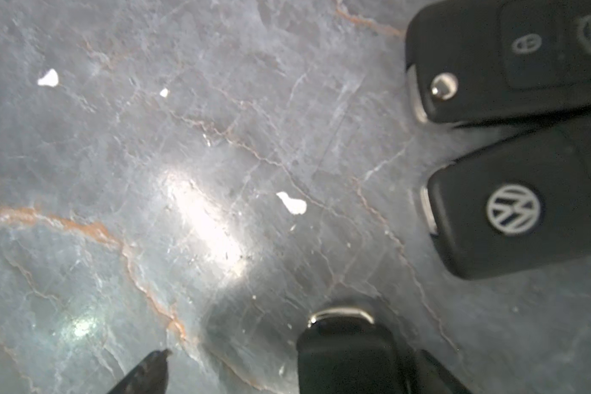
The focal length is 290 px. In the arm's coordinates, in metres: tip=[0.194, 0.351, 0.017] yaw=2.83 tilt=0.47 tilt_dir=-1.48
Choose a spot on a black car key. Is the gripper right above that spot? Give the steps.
Black car key: pixel (352, 383)
Spot straight below the gripper: (295, 342)
Gap right in the picture ≈ 0.020 m
Gap up in the picture ≈ -0.001 m
Picture right, in the arm's axes = (cos(yaw), sin(yaw)) = (cos(2.83), sin(2.83)) = (-0.952, 0.307)
Picture up, in the arm's axes = (-sin(yaw), cos(yaw)) = (-0.307, -0.952)
Move = gap right × picture right + gap up × picture up = 0.020 × (-0.952, 0.307) + (-0.001) × (-0.307, -0.952) = (-0.019, 0.007) m
Target = tip + move = (0.194, 0.351) + (-0.019, 0.007) = (0.175, 0.358) m
Distance to move = √((-0.019)² + 0.007²) = 0.02025 m
Lined up (within 0.02 m)? 0.02025 ≥ 0.02, so no
